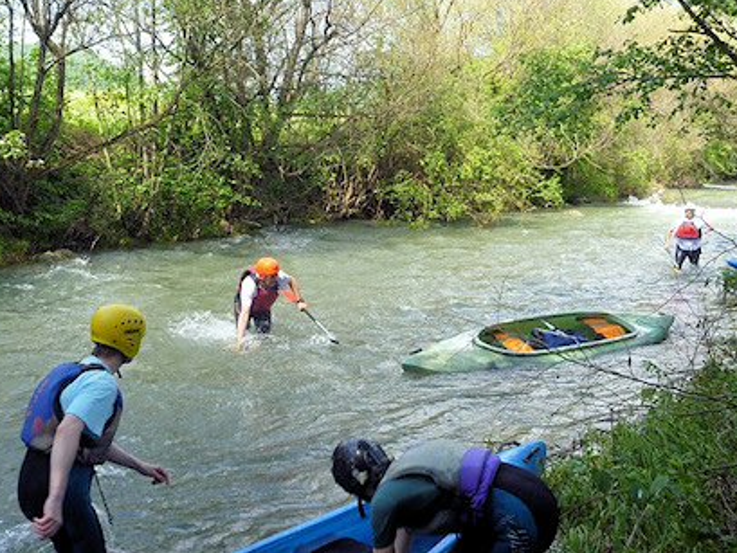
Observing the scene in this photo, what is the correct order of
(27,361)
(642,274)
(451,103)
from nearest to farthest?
(27,361), (642,274), (451,103)

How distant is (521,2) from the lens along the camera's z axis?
25745mm

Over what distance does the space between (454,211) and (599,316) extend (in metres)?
13.2

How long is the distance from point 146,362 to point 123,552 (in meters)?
4.36

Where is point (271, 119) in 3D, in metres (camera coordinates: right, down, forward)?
(-2.65, -4.26, 19.84)

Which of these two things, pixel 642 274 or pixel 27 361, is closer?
pixel 27 361

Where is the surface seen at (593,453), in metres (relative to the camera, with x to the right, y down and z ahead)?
(1.62, 1.28, 5.33)

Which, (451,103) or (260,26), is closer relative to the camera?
(260,26)

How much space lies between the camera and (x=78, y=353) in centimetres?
935

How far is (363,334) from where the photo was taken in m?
10.4

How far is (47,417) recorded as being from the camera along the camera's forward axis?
3104mm

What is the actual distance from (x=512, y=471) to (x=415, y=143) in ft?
68.5

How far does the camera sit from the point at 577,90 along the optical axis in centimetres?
651

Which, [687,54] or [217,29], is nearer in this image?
[687,54]

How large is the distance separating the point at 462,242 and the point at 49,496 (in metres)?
17.4

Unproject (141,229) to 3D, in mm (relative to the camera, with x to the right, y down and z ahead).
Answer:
(-5632, -1162, 17932)

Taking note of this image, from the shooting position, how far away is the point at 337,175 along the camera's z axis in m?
23.2

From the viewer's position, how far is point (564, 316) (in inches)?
385

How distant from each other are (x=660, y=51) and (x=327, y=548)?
502cm

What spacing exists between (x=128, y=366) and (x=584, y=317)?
5.87m

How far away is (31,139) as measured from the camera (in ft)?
50.8

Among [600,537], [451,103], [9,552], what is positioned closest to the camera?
[600,537]

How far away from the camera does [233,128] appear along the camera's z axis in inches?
780
